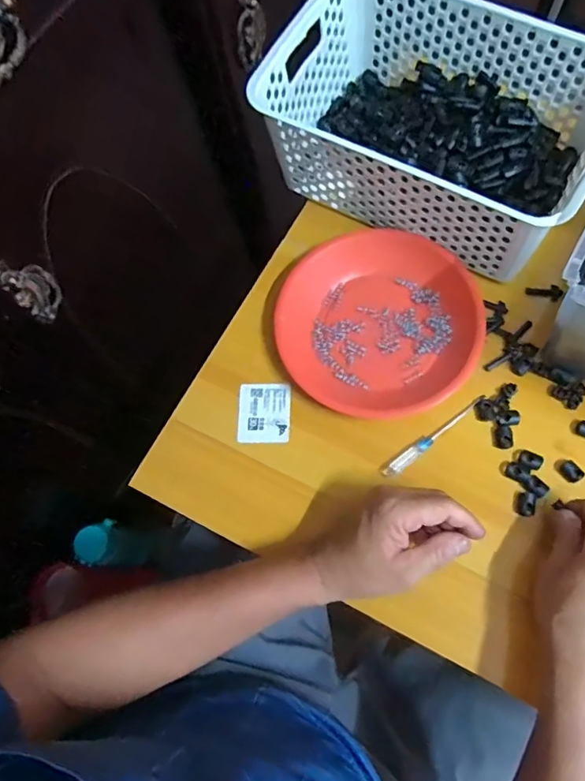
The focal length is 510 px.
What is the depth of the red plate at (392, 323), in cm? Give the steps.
Endpoints: (272, 323), (485, 323)
Actual size ≈ 20.7 cm
Apparent size = 485 - 272 = 213 px
Distance from the camera = focal length × actual size / apparent size = 510 × 20.7 / 213 = 49.6 cm
